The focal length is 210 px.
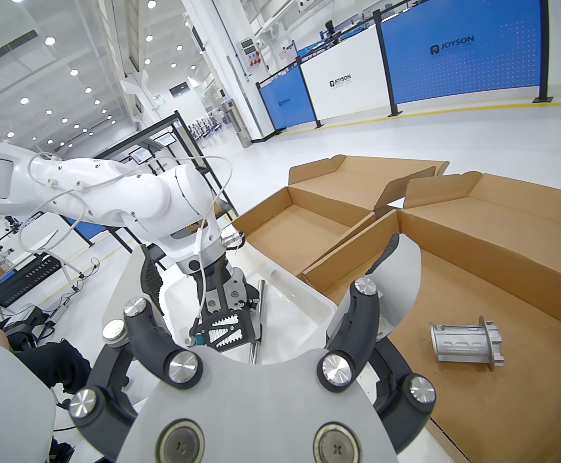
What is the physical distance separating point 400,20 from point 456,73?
34.04 inches

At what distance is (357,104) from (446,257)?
361.4 centimetres

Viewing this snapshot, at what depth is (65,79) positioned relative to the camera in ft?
12.67

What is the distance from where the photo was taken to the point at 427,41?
2.09 m

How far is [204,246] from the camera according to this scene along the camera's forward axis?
27.6 centimetres

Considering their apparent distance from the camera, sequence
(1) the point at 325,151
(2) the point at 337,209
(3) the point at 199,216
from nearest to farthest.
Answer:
(3) the point at 199,216 → (2) the point at 337,209 → (1) the point at 325,151

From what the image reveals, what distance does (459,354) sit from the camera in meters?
0.21

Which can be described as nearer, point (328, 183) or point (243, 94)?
point (328, 183)

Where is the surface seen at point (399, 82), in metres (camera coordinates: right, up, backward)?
(1.735, 1.851, -2.599)

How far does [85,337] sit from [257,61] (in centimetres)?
493.1

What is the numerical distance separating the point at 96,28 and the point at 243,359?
565.2cm

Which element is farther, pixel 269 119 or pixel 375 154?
pixel 269 119

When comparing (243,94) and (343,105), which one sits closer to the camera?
(343,105)

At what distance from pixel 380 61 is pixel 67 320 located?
4749 mm

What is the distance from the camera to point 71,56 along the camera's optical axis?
11.606 ft

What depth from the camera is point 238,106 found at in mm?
4351

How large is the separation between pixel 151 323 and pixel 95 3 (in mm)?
5267

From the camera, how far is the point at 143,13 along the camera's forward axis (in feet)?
11.39

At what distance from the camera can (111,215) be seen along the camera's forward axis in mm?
258

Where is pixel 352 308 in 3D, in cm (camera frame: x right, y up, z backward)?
(3.1, -3.2, -7.7)

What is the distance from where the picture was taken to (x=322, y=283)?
1.216ft

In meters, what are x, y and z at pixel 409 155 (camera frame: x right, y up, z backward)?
(1.290, 0.615, -1.838)

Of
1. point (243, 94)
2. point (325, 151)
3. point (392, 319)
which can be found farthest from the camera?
point (243, 94)
